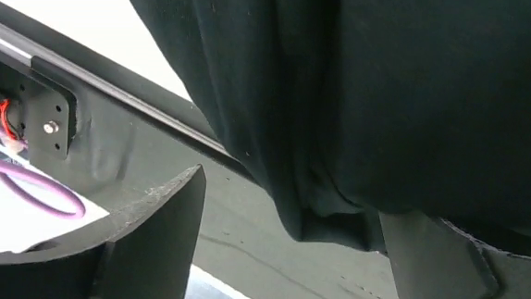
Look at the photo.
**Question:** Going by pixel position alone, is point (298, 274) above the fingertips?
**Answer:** No.

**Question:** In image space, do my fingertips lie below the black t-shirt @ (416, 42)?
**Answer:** Yes.

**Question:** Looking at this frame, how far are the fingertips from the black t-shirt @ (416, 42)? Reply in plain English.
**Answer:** The gap from the gripper tips to the black t-shirt @ (416, 42) is around 8.3 cm.

